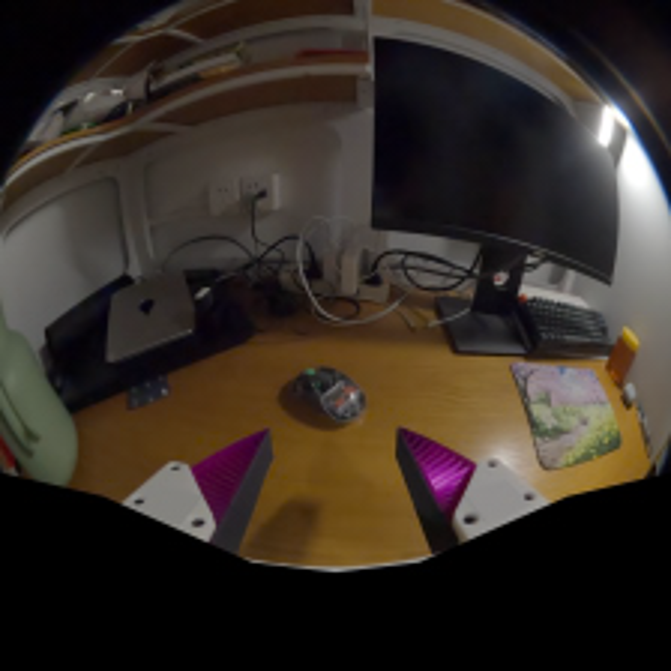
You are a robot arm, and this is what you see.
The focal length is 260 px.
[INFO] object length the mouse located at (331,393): 3.3 in
